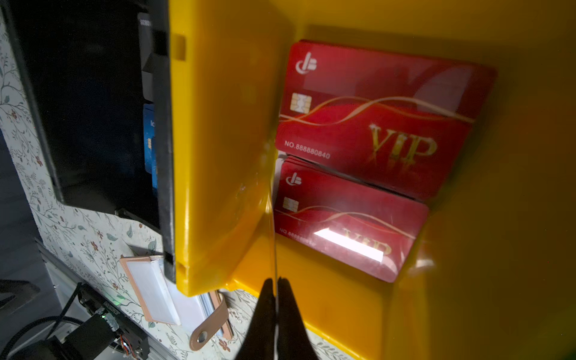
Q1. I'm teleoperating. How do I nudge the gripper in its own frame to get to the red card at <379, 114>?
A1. Go 1.9 inches to the right, 2.7 inches up and 1.4 inches forward.

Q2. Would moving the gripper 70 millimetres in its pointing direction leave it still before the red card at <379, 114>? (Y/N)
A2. N.

